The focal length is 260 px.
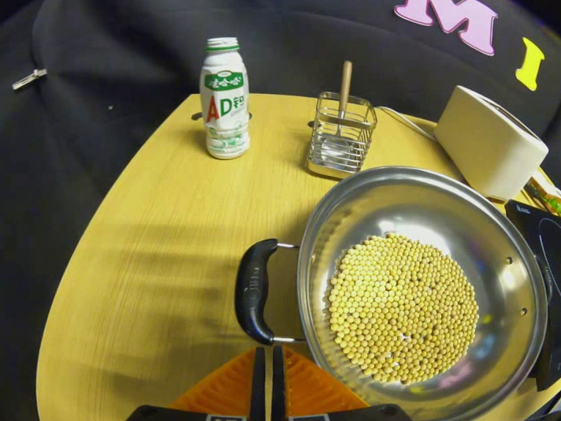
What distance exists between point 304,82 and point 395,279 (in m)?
0.586

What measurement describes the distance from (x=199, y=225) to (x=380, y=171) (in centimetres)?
20.4

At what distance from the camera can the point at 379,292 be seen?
228 millimetres

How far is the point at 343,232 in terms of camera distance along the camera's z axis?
25.2 cm

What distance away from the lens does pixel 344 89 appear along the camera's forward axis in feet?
1.080

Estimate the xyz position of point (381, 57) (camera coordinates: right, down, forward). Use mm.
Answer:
(267, -462, 509)

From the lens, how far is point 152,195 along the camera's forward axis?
11.57 inches

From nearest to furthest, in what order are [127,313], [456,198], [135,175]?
1. [127,313]
2. [456,198]
3. [135,175]

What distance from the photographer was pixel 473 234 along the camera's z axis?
25.2 centimetres

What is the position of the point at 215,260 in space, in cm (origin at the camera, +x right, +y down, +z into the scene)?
(-6.4, 5.6, 23.9)

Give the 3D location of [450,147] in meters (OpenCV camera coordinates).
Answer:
(0.349, -0.158, 0.421)

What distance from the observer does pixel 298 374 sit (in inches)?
3.82

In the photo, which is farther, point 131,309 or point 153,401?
point 131,309

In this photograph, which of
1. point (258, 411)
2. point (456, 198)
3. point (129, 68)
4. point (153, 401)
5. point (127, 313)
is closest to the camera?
point (258, 411)

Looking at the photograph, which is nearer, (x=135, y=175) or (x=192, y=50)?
(x=135, y=175)

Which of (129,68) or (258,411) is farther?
(129,68)

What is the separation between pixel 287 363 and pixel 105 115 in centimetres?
78.0

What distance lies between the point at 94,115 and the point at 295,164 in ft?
2.010

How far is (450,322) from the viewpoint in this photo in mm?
200

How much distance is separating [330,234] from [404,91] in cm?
61.6

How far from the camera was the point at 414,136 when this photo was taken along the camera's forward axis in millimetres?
486

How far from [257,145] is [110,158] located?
538 mm

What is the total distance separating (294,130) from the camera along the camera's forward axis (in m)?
0.440
